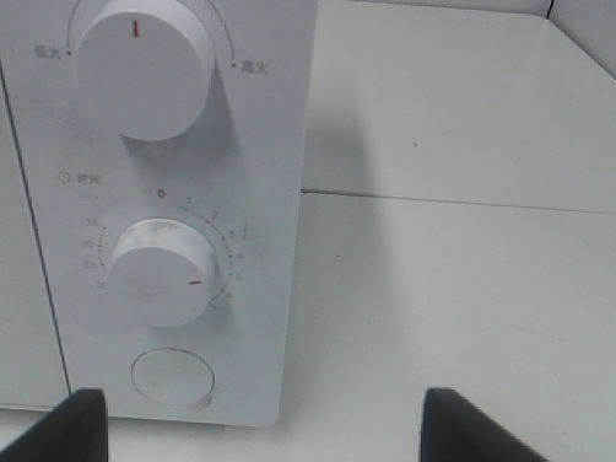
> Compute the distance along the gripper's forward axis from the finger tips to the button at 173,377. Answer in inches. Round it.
Close to 5 in.
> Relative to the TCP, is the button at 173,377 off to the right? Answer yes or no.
No
